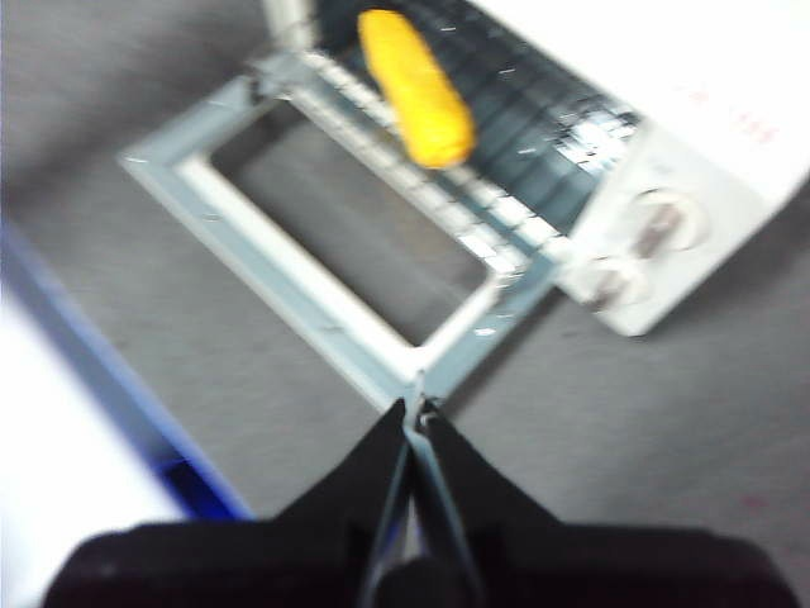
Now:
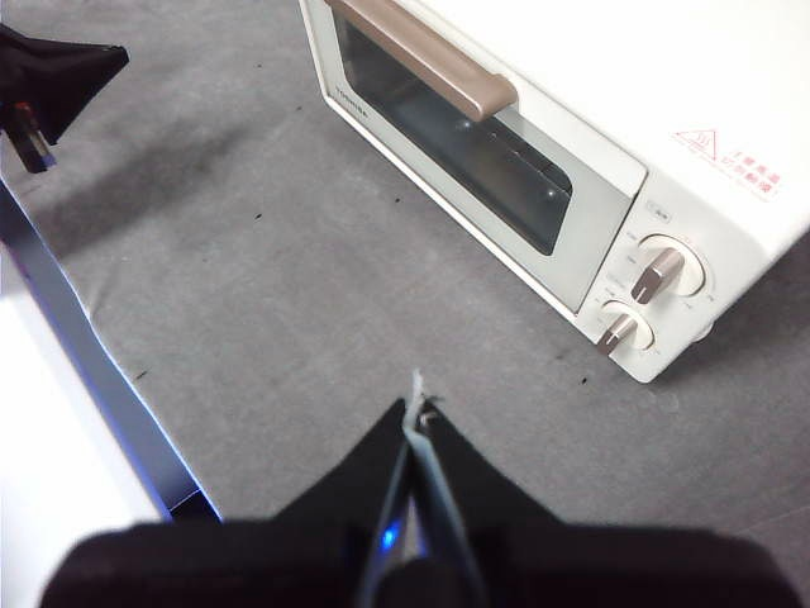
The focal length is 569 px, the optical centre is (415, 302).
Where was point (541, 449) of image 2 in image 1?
[533, 402]
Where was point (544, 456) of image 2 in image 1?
[537, 409]
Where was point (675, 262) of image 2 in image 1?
[673, 217]
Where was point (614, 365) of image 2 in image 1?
[601, 318]
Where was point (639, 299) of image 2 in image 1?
[635, 255]
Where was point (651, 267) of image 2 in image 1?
[647, 223]
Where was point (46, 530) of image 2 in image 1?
[36, 508]
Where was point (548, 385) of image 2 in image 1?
[538, 340]
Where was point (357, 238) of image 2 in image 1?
[339, 198]
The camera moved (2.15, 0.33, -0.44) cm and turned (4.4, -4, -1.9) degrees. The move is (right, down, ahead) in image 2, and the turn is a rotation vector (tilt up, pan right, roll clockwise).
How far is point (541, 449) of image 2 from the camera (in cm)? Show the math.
Same point in image 1: (533, 402)
Lens distortion: small
Corrected for the turn = (533, 402) rotated by (-4.4, 4, 1.9) degrees = (573, 455)
Disparity in x = 573 − 541 = 32 px
Pixels from centre = 573 − 415 = 158 px
Depth = (focal length × move right − pixels from centre × move ahead) / disparity = (569 × 2.15 − 158 × (-0.44)) / 32 = (1223.35 − (-69.52)) / 32 = 1292.87 / 32 = 40.4 cm
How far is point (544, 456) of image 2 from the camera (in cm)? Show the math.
Same point in image 1: (537, 409)
Lens distortion: small
Corrected for the turn = (537, 409) rotated by (-4.4, 4, 1.9) degrees = (577, 462)
Disparity in x = 577 − 544 = 33 px
Pixels from centre = 577 − 415 = 162 px
Depth = (focal length × move right − pixels from centre × move ahead) / disparity = (569 × 2.15 − 162 × (-0.44)) / 33 = (1223.35 − (-71.28)) / 33 = 1294.63 / 33 = 39.2 cm
